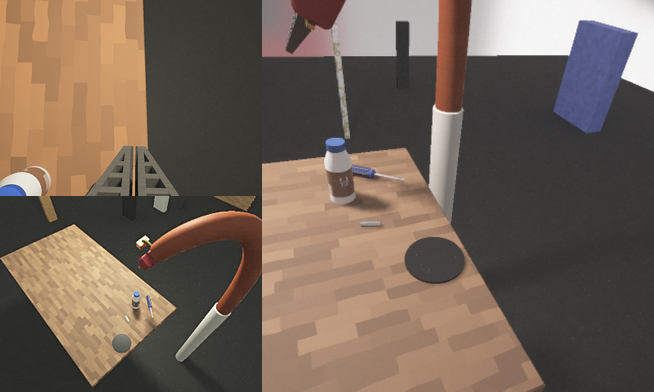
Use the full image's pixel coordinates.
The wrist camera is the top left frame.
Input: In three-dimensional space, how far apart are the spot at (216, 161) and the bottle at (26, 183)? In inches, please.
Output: 49.8 inches
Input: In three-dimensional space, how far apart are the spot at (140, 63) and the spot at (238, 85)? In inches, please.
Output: 48.7 inches
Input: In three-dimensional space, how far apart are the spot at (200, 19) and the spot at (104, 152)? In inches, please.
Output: 53.3 inches
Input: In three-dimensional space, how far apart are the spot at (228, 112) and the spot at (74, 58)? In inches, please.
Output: 48.6 inches
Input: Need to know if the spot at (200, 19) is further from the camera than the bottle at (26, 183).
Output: yes
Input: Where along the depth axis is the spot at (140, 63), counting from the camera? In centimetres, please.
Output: 37.6 centimetres
